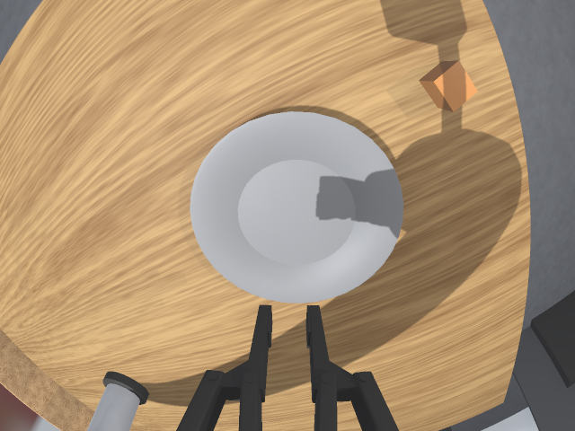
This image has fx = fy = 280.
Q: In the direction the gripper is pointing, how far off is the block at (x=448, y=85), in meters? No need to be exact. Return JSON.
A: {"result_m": 0.07}
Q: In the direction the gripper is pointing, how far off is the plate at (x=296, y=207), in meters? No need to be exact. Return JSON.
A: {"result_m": 0.10}
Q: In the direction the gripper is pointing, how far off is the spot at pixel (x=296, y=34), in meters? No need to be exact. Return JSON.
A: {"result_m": 0.10}
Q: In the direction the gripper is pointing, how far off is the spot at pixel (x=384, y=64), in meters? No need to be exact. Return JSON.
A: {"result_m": 0.10}
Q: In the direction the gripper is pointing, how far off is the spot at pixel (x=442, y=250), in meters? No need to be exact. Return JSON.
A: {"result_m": 0.09}
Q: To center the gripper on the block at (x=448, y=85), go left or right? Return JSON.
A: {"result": "right"}
